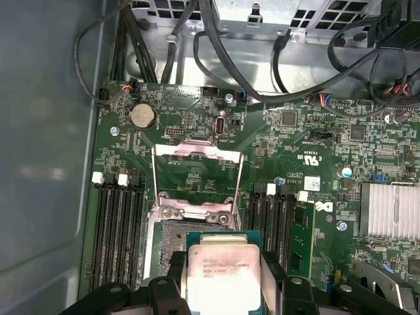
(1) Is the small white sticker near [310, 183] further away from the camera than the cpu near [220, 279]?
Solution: yes
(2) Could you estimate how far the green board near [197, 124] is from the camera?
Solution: about 22.0 cm
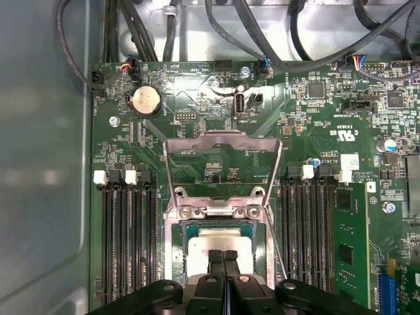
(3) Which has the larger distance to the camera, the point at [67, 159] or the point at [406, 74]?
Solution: the point at [406, 74]
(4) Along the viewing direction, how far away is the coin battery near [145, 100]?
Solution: about 18.2 cm
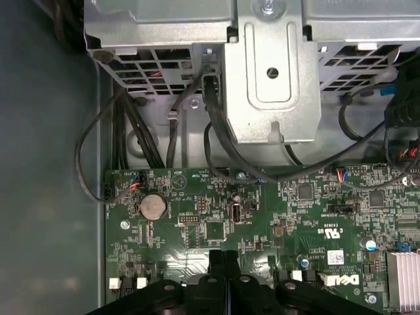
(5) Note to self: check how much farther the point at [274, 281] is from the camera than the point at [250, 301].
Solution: about 11.7 cm
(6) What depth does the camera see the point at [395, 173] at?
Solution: about 21.2 cm
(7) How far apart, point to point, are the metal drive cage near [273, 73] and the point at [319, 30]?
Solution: about 3.4 cm
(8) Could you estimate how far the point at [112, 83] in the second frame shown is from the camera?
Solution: about 17.1 cm
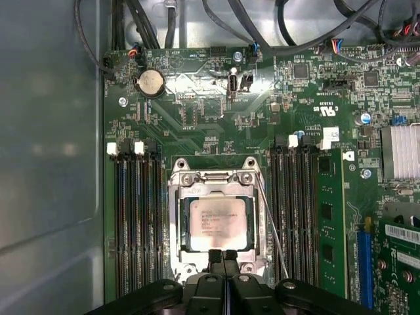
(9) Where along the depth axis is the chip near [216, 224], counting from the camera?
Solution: about 19.8 cm
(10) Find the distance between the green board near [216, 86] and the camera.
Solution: about 21.3 cm
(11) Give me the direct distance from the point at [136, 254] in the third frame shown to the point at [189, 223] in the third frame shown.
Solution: about 4.9 cm
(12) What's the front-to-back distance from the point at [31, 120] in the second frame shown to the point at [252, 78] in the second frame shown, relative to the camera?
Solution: about 6.4 cm
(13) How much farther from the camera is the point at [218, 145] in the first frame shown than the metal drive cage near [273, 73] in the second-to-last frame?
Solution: 8.1 cm
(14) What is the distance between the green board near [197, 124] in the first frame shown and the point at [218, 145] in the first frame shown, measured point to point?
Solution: about 2.5 cm
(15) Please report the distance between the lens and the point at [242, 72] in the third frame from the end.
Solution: about 19.0 cm
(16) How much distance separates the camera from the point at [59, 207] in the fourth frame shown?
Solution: about 15.1 cm
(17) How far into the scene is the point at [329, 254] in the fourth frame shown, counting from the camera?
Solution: about 18.5 cm
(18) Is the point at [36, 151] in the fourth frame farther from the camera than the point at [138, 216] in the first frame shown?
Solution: no
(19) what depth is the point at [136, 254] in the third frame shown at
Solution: about 20.8 cm
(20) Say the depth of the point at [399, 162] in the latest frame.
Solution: about 19.9 cm
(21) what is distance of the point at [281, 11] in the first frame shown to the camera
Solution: about 14.1 cm
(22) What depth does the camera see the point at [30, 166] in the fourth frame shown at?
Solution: about 12.7 cm
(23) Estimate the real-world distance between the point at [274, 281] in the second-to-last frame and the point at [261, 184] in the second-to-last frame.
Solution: about 7.7 cm
